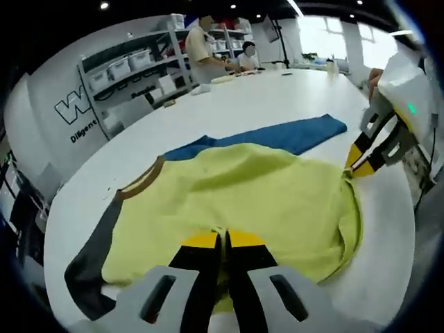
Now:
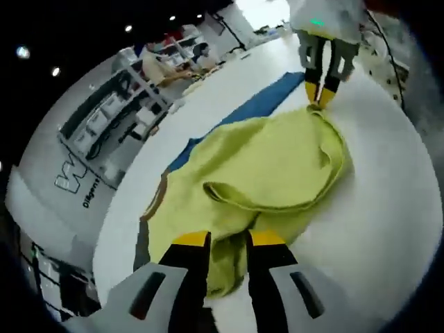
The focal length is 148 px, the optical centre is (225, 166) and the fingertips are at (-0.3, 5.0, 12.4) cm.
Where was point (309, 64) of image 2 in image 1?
[367, 130]
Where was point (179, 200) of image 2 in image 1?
[168, 196]
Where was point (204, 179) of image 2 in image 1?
[205, 190]
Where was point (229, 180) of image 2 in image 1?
[230, 206]
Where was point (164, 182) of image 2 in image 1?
[158, 166]
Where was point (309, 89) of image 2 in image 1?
[353, 153]
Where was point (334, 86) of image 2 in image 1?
[376, 165]
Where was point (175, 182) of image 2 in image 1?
[170, 173]
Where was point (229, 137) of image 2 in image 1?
[252, 159]
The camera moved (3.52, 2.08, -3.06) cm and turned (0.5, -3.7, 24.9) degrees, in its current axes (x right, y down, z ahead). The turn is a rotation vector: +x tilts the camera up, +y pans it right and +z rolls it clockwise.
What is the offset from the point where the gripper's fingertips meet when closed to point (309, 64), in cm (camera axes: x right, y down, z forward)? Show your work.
Same point in image 1: (367, 130)
Lens distortion: too large to triangulate
Depth by eye ≈ 14.0 cm
Right of the camera ≈ 11.4 cm
Down from the camera ≈ -14.0 cm
Offset = (right, down, depth) − fingertips = (11.4, -14.0, 14.0) − (-0.3, 5.0, 12.4) = (11.7, -19.0, 1.6) cm
Between the fingers? no
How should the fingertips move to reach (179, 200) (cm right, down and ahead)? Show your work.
Same point in image 1: (168, 196)
Lens distortion: small
With the camera's turn undone = (168, 196) rotated by (-0.5, 3.7, -24.9) degrees = (196, 216)
Shift in x = 196 − 179 = 17 px
Pixels from centre = 196 − 225 = -29 px
Depth = (focal length × move right − pixels from centre × move ahead) ÷ shift = (148 × 3.52 − (-29) × (-3.06)) ÷ 17 = (520.96 − 88.74) ÷ 17 = 432.22 ÷ 17 = 25.4 cm
Right of the camera ≈ -8.3 cm
Down from the camera ≈ 6.1 cm
Offset = (right, down, depth) − fingertips = (-8.3, 6.1, 25.4) − (-0.3, 5.0, 12.4) = (-8.0, 1.1, 13.0) cm
Between the fingers? no
